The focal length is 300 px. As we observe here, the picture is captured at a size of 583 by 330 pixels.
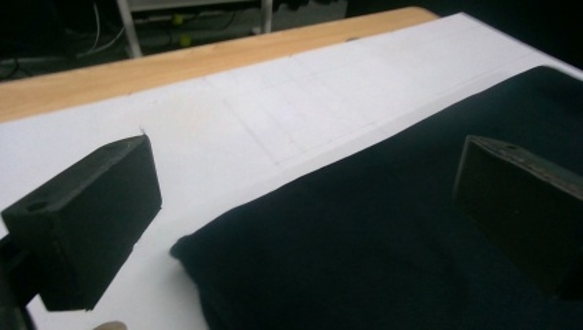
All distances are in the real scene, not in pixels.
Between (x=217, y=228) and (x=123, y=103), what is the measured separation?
0.606 ft

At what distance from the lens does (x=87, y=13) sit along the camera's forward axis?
1.352 metres

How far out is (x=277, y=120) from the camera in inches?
11.82

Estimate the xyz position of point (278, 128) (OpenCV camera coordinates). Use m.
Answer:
(-0.013, -0.036, 0.293)

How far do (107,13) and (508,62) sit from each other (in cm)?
159.3

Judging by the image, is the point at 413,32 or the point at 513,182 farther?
the point at 413,32

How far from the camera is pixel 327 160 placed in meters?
0.272

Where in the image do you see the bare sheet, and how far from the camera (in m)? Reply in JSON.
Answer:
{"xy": [227, 117], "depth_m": 0.294}

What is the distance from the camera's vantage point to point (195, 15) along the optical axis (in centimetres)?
188.3

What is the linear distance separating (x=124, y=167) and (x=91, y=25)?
174.1 centimetres

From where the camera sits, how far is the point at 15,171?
225 millimetres

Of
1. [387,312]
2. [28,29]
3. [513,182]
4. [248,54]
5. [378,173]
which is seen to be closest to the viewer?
[513,182]

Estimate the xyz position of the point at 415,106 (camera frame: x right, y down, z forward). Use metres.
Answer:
(0.146, -0.069, 0.349)

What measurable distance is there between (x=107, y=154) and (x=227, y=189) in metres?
0.165

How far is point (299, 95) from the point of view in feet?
1.095

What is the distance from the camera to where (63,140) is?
0.250 meters

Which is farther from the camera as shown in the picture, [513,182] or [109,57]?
[109,57]

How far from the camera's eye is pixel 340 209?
0.755ft
